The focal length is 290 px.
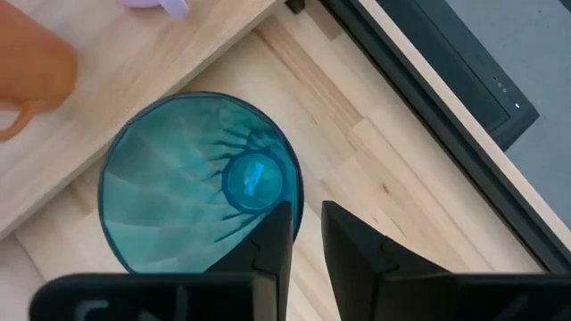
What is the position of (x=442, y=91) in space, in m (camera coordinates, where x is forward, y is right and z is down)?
(0.257, 0.143, -0.064)

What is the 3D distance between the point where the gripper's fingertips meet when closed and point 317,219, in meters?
0.169

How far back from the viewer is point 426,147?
27.0 centimetres

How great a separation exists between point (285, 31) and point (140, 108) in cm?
15.2

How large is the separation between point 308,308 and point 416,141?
0.187 meters

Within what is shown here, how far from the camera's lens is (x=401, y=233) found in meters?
0.268

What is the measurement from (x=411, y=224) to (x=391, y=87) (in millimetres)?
130

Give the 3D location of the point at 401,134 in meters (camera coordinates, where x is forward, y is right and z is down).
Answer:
(0.272, 0.112, -0.027)

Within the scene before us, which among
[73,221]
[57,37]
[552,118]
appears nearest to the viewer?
[57,37]

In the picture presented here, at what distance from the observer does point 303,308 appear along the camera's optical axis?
270 mm

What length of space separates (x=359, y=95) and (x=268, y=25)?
11.2cm

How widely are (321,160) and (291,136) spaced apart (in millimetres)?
37

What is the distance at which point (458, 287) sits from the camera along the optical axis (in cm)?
3.4

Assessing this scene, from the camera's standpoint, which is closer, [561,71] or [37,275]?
[37,275]

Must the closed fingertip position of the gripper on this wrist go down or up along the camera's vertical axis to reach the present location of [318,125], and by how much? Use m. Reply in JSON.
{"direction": "up", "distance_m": 0.054}

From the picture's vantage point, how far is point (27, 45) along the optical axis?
0.198 metres

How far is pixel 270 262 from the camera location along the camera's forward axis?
0.062 metres

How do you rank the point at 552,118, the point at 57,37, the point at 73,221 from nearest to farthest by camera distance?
the point at 57,37 < the point at 73,221 < the point at 552,118

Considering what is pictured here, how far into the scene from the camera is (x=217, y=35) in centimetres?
24.4

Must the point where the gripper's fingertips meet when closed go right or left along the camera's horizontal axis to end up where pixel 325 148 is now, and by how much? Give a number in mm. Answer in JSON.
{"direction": "right", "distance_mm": 30}

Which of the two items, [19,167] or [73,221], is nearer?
[19,167]

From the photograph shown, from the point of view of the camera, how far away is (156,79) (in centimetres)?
24.5

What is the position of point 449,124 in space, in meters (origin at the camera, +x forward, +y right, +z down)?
(0.259, 0.150, -0.035)

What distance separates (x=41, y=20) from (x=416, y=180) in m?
0.367

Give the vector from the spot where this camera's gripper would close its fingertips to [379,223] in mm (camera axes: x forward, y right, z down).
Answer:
(160, 80, 38)

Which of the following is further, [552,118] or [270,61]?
[552,118]

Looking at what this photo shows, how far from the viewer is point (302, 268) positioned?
0.889ft
